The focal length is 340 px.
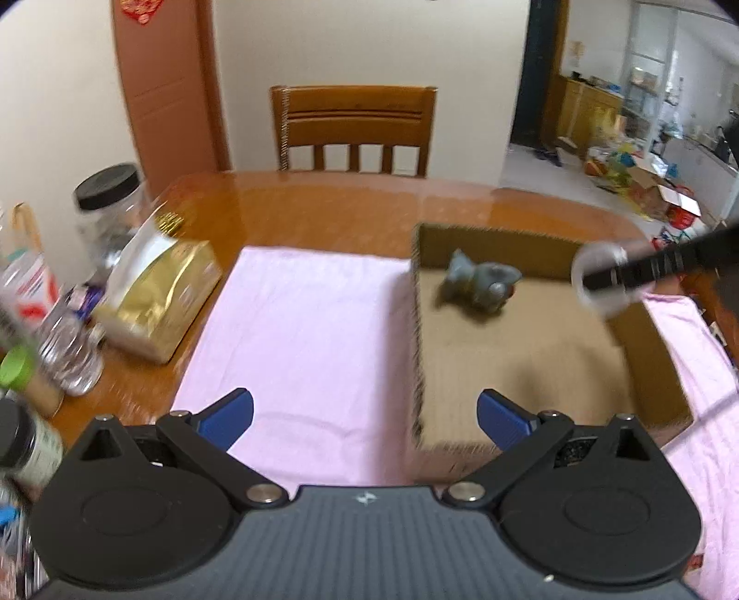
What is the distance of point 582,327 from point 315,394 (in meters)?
0.294

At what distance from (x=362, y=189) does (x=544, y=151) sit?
335.0 centimetres

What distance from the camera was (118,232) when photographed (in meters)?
0.320

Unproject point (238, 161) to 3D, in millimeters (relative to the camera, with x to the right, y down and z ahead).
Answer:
(-865, -1010, 2063)

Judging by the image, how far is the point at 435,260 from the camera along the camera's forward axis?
0.381 metres

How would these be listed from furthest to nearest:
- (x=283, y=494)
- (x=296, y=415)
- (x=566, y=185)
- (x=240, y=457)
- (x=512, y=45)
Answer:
(x=566, y=185), (x=512, y=45), (x=296, y=415), (x=240, y=457), (x=283, y=494)

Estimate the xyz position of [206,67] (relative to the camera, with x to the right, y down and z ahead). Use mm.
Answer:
(-926, -1417, 1471)

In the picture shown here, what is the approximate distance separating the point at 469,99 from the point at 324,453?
2.020m

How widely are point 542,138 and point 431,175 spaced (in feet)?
7.239

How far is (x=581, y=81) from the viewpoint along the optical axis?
2460 mm

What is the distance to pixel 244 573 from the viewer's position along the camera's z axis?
0.038 meters

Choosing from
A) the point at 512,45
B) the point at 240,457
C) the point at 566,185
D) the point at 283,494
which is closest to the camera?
the point at 283,494

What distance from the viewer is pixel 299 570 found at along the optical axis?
0.132 ft

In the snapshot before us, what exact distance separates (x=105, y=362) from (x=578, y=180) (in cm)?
343.0

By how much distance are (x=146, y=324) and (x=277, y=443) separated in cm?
16.5

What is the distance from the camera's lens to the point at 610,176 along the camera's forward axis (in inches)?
101.37

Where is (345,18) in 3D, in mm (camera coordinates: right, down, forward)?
(-110, -1565, 1343)

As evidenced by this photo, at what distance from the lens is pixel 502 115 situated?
1.683 m

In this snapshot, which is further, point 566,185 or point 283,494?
point 566,185

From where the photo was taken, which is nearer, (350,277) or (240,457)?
(240,457)

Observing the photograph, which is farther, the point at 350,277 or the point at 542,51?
the point at 542,51

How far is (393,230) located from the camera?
46.1 centimetres

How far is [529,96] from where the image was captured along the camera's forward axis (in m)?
2.936
